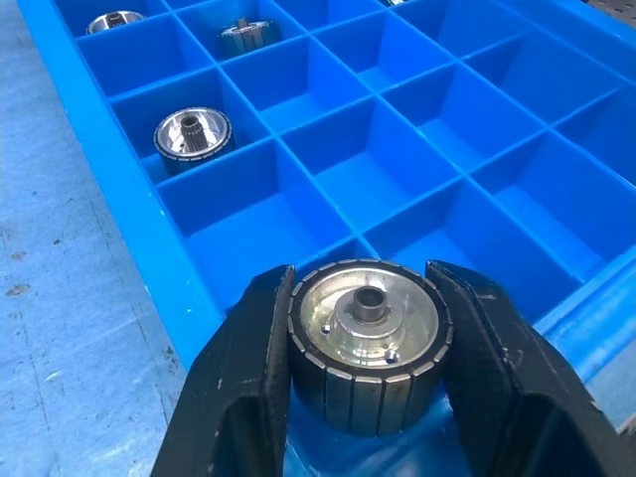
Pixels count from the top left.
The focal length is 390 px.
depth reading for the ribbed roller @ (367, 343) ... 0.075m
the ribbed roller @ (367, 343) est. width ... 0.030m
